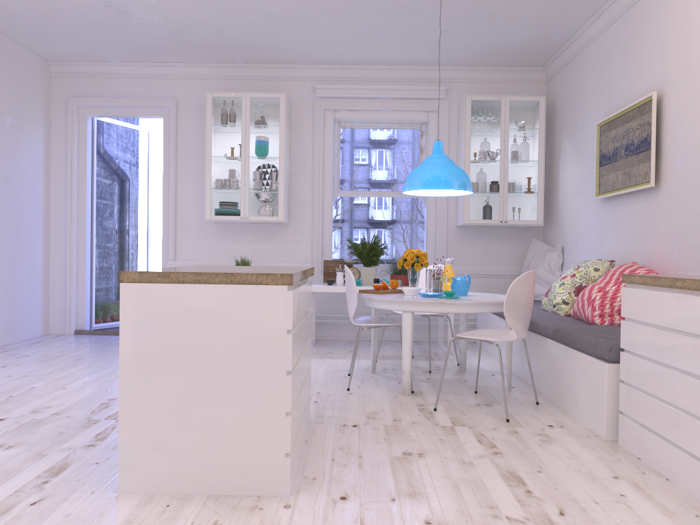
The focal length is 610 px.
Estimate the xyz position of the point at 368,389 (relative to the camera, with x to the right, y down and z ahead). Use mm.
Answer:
(123, 864, 4132)

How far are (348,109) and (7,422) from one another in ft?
14.8

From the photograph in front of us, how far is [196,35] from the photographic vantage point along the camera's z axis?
18.5 ft

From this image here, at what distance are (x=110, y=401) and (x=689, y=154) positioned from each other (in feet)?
12.6

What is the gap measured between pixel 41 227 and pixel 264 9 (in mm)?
3380

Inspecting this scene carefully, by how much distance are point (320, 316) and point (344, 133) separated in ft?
6.62

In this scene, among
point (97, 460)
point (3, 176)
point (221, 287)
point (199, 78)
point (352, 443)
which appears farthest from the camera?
point (199, 78)

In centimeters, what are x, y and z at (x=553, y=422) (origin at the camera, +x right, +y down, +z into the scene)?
(113, 89, 337)

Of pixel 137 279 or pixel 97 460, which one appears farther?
pixel 97 460

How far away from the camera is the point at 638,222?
4.34 m

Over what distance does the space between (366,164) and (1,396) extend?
419 cm

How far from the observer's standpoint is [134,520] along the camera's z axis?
207 cm

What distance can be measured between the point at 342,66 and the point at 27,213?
357 cm

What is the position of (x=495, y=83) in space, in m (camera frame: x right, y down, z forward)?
(1.57, -1.93, 6.50)

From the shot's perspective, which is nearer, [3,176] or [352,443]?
[352,443]

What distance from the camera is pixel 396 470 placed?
102 inches

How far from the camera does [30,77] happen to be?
20.1 ft

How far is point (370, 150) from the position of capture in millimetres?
6673

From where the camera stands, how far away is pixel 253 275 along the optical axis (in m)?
2.28

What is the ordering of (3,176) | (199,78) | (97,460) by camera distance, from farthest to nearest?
(199,78), (3,176), (97,460)

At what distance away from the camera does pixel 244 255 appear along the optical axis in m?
6.56

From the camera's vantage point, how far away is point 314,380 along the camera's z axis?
14.4 feet

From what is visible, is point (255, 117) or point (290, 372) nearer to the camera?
point (290, 372)
